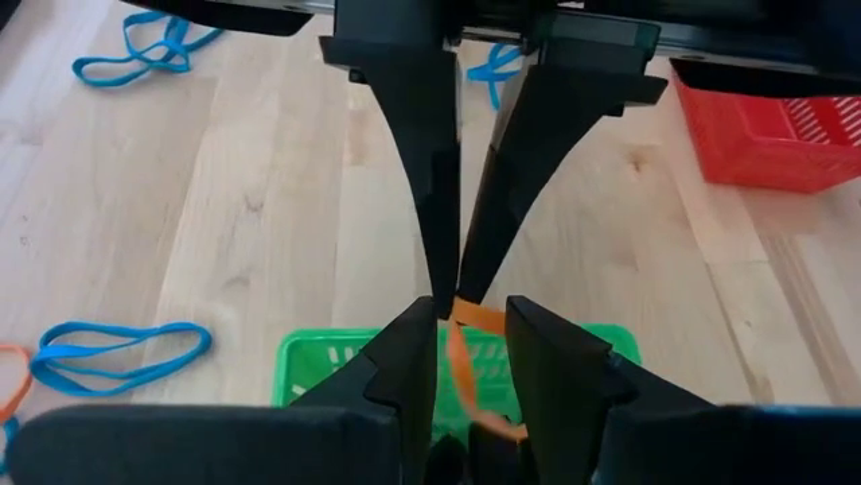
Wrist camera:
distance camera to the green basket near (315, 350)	0.18 metres.
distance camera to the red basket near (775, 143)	0.27 metres.
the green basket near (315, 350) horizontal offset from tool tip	Left by 0.06 metres.
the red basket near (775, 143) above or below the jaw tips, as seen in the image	Above.
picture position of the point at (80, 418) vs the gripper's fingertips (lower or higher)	Lower.
